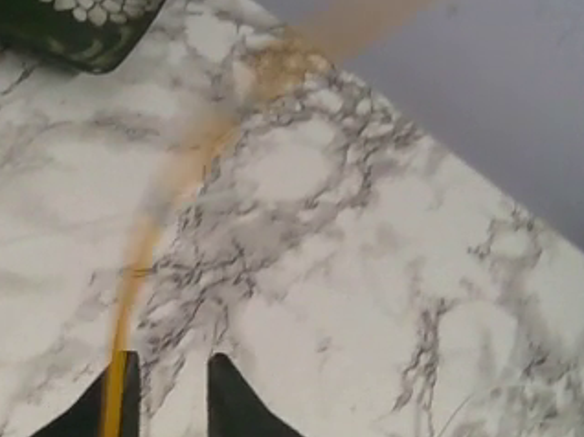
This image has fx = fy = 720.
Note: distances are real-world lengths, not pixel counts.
How distant is the spot at pixel <105, 78> from the spot at pixel <399, 127>? About 23.7 cm.
If I'm looking through this camera, how far away is the dark flower-patterned tray? Its depth is about 47.5 cm.
